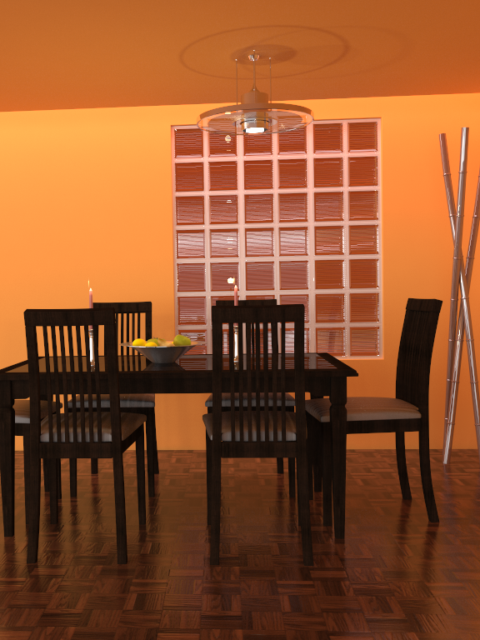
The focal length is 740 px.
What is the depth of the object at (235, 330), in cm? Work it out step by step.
Edges: (236, 284), (236, 360)
Real size ≈ 29.1 cm
Apparent size = 360 - 284 = 76 px
Distance = focal length * real size / apparent size = 740 * 29.1 / 76 = 283.3 cm
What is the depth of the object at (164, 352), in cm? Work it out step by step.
Edges: (128, 347), (200, 346)
Real size ≈ 27.3 cm
Apparent size = sqrt((200 - 128)^2 + (347 - 346)^2) = 72 px
Distance = focal length * real size / apparent size = 740 * 27.3 / 72 = 280.6 cm
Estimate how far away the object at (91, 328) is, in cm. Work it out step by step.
Edges: (89, 281), (91, 364)
Real size ≈ 31.1 cm
Apparent size = sqrt((91 - 89)^2 + (364 - 281)^2) = 83 px
Distance = focal length * real size / apparent size = 740 * 31.1 / 83 = 277.3 cm
